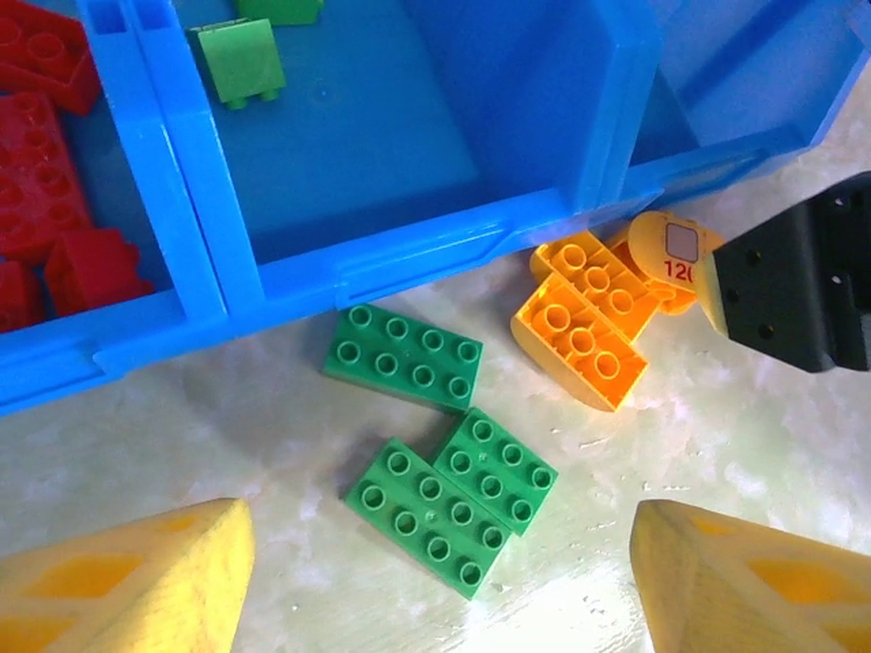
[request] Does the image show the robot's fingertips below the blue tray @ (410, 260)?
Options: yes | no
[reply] yes
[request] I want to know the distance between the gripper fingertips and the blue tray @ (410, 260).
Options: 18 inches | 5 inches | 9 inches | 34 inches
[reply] 5 inches
